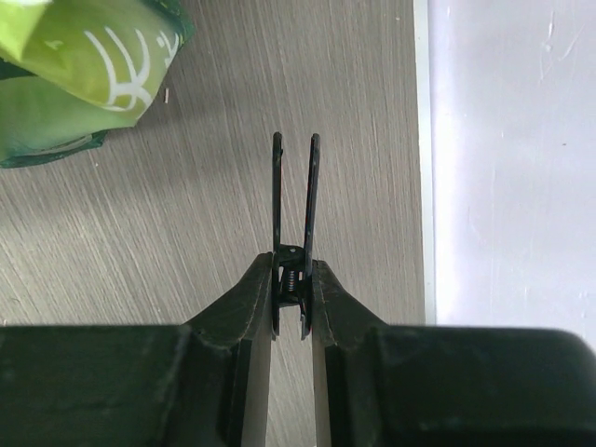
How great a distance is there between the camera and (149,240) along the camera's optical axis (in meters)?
0.274

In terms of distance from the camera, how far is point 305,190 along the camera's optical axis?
1.081 ft

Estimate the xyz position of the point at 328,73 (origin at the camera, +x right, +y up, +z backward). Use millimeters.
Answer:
(25, 128, -311)

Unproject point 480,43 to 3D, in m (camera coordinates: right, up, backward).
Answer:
(0.168, 0.168, -0.336)

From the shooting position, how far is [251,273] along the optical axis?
0.400ft

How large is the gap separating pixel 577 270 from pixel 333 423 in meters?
0.356

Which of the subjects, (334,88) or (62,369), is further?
(334,88)

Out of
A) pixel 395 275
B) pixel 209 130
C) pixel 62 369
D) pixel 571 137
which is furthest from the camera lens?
pixel 395 275

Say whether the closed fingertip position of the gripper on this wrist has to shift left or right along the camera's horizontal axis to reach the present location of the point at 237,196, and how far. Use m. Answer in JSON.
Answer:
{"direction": "left", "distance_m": 0.048}

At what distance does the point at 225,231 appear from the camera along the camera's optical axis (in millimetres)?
302

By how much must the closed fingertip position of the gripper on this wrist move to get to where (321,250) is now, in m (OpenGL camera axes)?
(0.025, -0.009, -0.207)

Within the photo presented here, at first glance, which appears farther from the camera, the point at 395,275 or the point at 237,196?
the point at 395,275

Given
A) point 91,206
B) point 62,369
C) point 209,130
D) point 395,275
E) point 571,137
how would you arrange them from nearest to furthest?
point 62,369 < point 91,206 < point 209,130 < point 571,137 < point 395,275

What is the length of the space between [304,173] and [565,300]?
0.898ft

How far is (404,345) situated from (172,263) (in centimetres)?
27.8

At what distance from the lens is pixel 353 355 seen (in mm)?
42

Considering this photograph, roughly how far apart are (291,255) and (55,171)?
0.189 meters

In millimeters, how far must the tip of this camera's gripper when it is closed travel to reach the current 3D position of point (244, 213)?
165

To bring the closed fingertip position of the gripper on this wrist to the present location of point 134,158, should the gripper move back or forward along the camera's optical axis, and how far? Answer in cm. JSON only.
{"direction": "forward", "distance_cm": 10.5}

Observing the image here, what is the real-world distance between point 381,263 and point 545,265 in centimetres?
15.6

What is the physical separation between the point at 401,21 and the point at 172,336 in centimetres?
37.4

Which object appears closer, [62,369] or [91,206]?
[62,369]

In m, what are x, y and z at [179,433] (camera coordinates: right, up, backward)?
(-0.013, -0.022, -0.038)

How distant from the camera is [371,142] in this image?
0.353 m

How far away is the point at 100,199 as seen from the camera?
25.1 centimetres

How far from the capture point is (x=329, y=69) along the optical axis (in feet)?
1.019

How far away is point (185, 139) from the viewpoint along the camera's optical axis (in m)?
0.268
